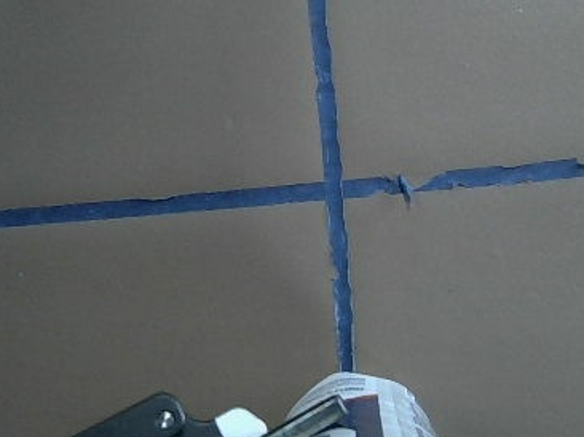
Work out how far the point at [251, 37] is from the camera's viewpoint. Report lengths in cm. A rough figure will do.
41 centimeters

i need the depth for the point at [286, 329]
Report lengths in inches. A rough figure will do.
15 inches

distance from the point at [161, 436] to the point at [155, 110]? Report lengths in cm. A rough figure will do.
24 centimeters

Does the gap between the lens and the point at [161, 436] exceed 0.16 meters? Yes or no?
yes

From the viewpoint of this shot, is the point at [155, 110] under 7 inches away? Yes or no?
no

